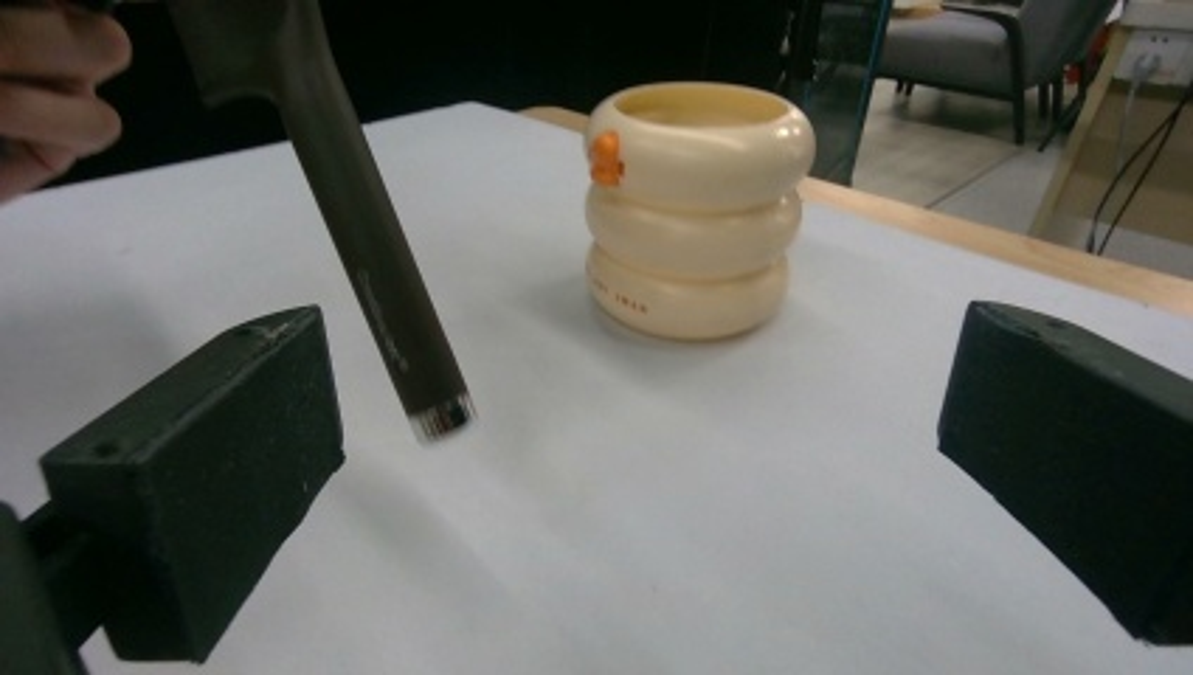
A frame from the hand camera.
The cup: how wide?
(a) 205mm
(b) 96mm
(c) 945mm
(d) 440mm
(b) 96mm
